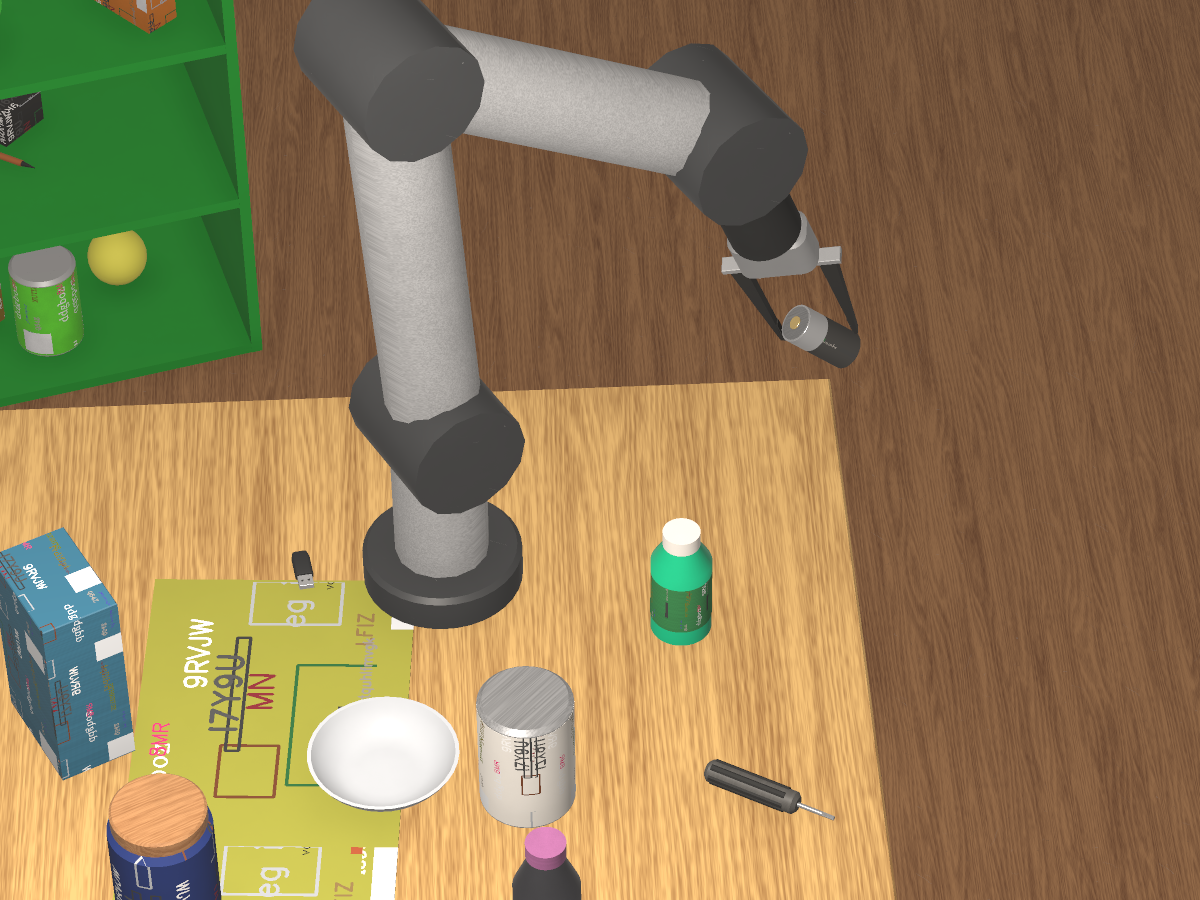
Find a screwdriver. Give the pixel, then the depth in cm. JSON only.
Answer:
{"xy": [756, 788], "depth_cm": 325.4}

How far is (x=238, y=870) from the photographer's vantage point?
10.552ft

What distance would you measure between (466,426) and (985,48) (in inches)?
78.62

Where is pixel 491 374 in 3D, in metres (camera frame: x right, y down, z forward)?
(-0.120, -0.084, 4.705)

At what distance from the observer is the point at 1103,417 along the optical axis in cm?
464.7

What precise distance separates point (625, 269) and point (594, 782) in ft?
5.310

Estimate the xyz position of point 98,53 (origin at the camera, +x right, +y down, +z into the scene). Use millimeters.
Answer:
(-524, -414, 4428)

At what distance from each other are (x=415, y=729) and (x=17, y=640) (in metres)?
0.316

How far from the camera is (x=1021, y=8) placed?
5.179 meters

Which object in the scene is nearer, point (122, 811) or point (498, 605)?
point (122, 811)

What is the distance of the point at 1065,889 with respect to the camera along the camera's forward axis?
4.156m

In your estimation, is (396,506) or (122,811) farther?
(396,506)

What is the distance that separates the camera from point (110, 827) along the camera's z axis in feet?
10.043

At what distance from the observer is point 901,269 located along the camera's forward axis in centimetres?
482.9

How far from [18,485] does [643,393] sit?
532 mm

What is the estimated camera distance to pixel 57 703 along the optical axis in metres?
3.226

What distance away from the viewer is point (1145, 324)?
15.608 feet

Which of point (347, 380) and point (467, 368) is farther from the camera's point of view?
point (347, 380)

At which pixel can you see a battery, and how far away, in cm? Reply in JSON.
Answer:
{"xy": [821, 336], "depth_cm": 349.8}
